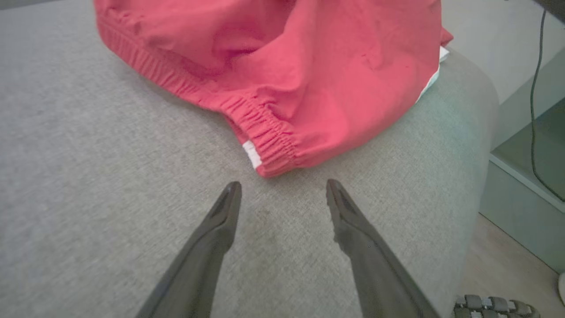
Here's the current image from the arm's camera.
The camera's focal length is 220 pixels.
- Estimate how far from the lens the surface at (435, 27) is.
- 0.237 m
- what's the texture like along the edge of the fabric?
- it's gathered into small puckered ridges.
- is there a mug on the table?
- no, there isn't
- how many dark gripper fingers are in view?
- two
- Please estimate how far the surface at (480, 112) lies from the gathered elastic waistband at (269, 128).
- 0.317 m
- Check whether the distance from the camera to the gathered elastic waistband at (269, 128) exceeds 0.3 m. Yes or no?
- no
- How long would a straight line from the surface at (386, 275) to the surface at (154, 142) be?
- 0.129 m
